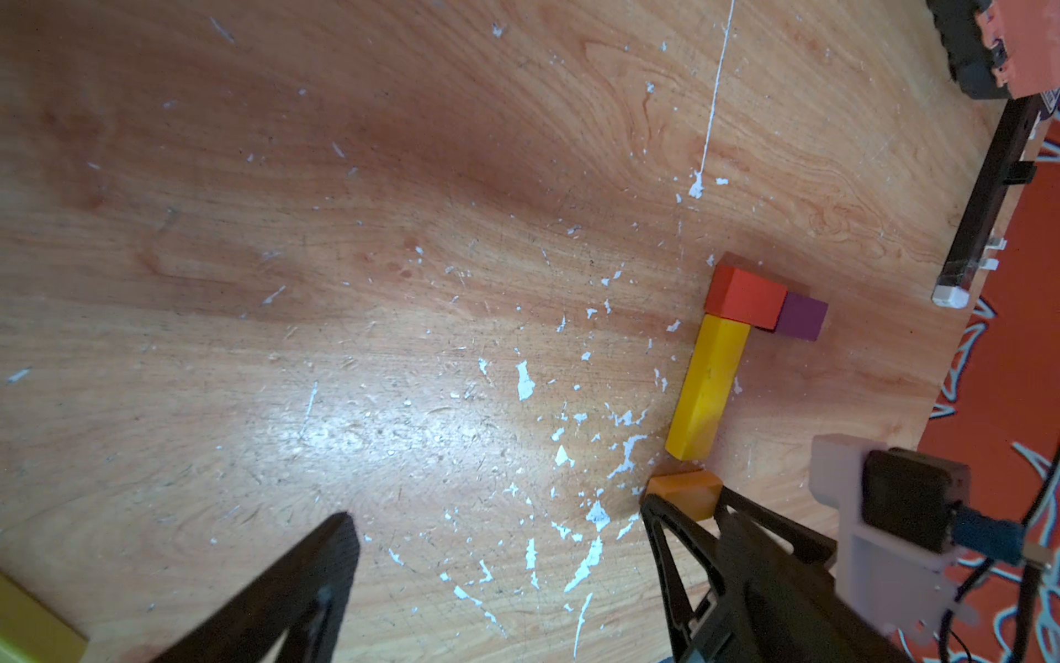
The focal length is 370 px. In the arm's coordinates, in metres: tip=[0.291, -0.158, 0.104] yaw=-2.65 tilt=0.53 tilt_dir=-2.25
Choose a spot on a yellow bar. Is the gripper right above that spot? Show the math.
Yellow bar: pixel (723, 335)
Where the gripper would land: (444, 393)
Gap right in the picture: about 0.172 m
Gap up in the picture: about 0.004 m
Picture right, in the arm's axes = (cos(yaw), sin(yaw)) = (cos(-2.65), sin(-2.65)) = (-0.882, -0.472)
Picture up, in the arm's axes = (-sin(yaw), cos(yaw)) = (0.472, -0.882)
Move = gap right * picture right + gap up * picture up = 0.172 * (-0.882, -0.472) + 0.004 * (0.472, -0.882) = (-0.150, -0.085) m
Goal = tip + move = (0.291, -0.158) + (-0.150, -0.085) = (0.141, -0.243) m
Distance to move = sqrt((-0.150)^2 + (-0.085)^2) = 0.172 m
Lined up (within 0.02 m)? 0.172 >= 0.02, so no
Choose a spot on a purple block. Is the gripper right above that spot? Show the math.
Purple block: pixel (804, 311)
Where the gripper would land: (444, 393)
Gap right in the picture: about 0.254 m
Gap up in the picture: about 0.009 m
Picture right, in the arm's axes = (cos(yaw), sin(yaw)) = (cos(-2.65), sin(-2.65)) = (-0.882, -0.472)
Picture up, in the arm's axes = (-sin(yaw), cos(yaw)) = (0.472, -0.882)
Move = gap right * picture right + gap up * picture up = 0.254 * (-0.882, -0.472) + 0.009 * (0.472, -0.882) = (-0.220, -0.128) m
Goal = tip + move = (0.291, -0.158) + (-0.220, -0.128) = (0.071, -0.286) m
Distance to move = sqrt((-0.220)^2 + (-0.128)^2) = 0.255 m
Lined up (within 0.02 m)? 0.255 >= 0.02, so no
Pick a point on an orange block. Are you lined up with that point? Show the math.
Orange block: pixel (745, 298)
Where the gripper would land: (444, 393)
Gap right in the picture: about 0.186 m
Gap up in the picture: about 0.025 m
Picture right, in the arm's axes = (cos(yaw), sin(yaw)) = (cos(-2.65), sin(-2.65)) = (-0.882, -0.472)
Picture up, in the arm's axes = (-sin(yaw), cos(yaw)) = (0.472, -0.882)
Move = gap right * picture right + gap up * picture up = 0.186 * (-0.882, -0.472) + 0.025 * (0.472, -0.882) = (-0.152, -0.110) m
Goal = tip + move = (0.291, -0.158) + (-0.152, -0.110) = (0.139, -0.268) m
Distance to move = sqrt((-0.152)^2 + (-0.110)^2) = 0.188 m
Lined up (within 0.02 m)? 0.188 >= 0.02, so no
